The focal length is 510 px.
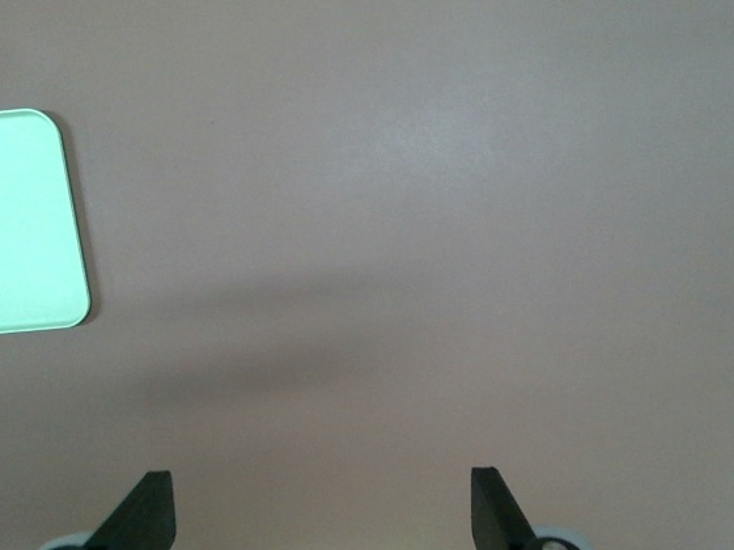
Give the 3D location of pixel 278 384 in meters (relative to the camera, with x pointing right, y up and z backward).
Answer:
(-0.114, -0.140, -0.644)

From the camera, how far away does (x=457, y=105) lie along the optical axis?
0.59 metres

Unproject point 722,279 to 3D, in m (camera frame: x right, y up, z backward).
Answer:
(0.437, -0.006, -0.625)

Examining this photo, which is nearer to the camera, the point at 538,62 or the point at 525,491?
the point at 538,62

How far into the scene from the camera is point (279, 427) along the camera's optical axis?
0.65 meters

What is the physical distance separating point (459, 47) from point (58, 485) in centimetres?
76.0

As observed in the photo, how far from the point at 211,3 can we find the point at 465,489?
0.67 m

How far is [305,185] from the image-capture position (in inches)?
23.94

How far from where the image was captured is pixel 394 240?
2.027ft

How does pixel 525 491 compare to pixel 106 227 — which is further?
pixel 525 491

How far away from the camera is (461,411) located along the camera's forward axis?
64.9 cm

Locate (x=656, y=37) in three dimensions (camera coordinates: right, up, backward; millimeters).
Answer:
(328, 269, -585)

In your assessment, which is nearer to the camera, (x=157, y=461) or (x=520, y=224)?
(x=520, y=224)

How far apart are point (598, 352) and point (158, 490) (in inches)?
24.16

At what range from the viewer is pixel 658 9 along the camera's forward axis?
0.58 meters

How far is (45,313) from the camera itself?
629 mm

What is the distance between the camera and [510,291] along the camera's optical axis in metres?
0.63

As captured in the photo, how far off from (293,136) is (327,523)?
505 mm

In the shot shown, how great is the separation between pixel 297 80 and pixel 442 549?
63.3 cm

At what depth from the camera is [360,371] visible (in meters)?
0.64

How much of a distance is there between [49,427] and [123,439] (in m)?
0.10
